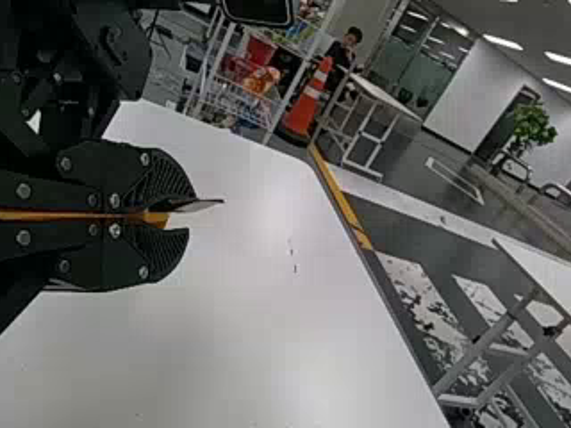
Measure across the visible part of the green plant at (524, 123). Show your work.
Physical size ≈ 64.2 cm
Endpoints: (517, 108), (535, 145)
Size in pixels = √((535 − 517)² + (145 − 108)²) = 41 px
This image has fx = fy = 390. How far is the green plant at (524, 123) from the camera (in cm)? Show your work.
Distance from the camera = focal length × physical size / size in pixels = 390 × 64.2 / 41 = 610.7 cm
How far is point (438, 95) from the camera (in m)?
5.882
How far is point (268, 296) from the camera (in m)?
0.451
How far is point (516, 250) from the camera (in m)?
1.233
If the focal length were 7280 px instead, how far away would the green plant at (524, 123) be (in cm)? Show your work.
Distance from the camera = focal length × physical size / size in pixels = 7280 × 64.2 / 41 = 11399.4 cm
